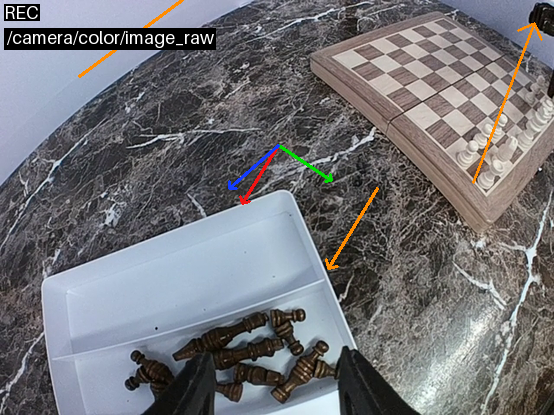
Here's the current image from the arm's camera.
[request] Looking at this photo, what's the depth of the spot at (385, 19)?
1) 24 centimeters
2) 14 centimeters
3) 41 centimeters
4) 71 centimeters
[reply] 3
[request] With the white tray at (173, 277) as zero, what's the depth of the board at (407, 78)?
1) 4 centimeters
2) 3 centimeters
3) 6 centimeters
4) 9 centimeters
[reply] 1
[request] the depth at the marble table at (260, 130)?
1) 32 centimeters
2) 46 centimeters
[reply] 1
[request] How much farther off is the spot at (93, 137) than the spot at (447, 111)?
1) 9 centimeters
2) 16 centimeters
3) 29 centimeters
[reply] 1
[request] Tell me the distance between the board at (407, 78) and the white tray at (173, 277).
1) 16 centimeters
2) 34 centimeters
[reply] 2
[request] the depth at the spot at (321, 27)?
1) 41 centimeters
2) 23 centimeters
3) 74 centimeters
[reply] 1
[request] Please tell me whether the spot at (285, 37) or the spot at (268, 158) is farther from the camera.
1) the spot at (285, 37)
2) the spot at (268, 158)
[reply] 1
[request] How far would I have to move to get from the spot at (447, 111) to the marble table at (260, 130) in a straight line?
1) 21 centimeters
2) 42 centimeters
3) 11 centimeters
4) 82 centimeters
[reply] 1
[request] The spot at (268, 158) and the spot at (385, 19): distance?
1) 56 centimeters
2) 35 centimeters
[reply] 2
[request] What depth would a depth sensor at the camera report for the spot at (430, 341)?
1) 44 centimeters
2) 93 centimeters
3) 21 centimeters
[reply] 3
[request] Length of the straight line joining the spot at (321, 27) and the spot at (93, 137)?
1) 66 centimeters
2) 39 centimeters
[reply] 2
